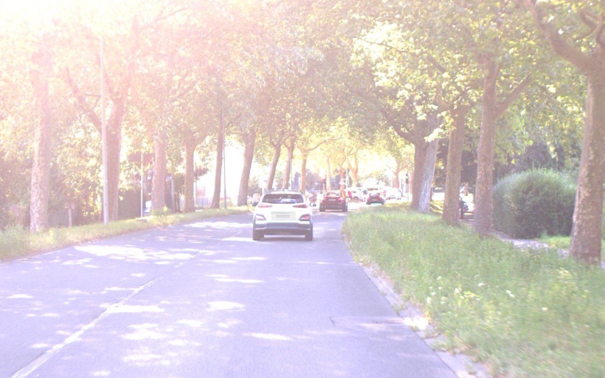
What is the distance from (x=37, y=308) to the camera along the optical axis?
20697 millimetres

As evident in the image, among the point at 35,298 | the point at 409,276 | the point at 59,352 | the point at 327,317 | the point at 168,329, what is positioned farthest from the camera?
the point at 409,276

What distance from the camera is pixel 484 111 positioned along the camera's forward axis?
2168 inches

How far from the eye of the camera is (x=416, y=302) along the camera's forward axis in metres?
21.9

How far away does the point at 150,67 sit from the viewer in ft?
219

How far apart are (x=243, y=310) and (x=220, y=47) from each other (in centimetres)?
5112

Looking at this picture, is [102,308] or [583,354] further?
[102,308]

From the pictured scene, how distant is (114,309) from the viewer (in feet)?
68.1

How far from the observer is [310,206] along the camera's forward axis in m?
47.6

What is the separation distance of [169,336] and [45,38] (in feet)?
99.7

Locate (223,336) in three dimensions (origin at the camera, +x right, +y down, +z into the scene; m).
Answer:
(-0.84, 1.56, 17.01)

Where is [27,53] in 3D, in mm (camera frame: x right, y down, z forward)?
(-7888, -3881, 45878)

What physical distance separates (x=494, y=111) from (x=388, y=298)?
3214 cm

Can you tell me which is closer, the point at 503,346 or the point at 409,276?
the point at 503,346

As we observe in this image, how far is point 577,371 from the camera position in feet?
37.7

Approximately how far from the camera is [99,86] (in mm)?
63257

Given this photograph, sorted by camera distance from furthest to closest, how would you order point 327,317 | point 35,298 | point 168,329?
point 35,298, point 327,317, point 168,329

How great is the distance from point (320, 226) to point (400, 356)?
32650mm

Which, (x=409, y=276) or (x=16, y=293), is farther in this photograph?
(x=409, y=276)

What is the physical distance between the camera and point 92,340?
16.4 metres

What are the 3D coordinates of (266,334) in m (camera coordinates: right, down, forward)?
(-0.39, 1.56, 17.32)

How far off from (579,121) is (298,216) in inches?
370

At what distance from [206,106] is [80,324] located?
60009 millimetres
